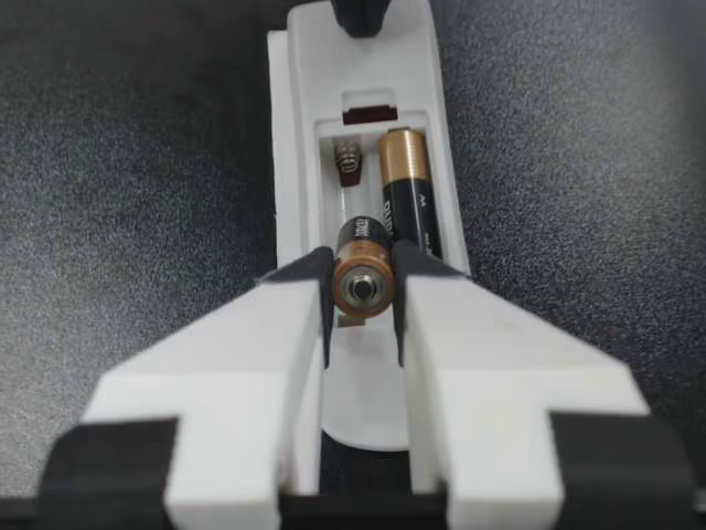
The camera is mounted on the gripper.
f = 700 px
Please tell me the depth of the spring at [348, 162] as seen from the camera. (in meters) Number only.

0.202

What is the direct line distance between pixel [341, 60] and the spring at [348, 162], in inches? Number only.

1.2

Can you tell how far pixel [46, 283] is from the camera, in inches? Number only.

8.2

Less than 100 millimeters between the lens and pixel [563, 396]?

Yes.

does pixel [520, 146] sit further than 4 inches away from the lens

Yes.

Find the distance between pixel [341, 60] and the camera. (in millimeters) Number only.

204

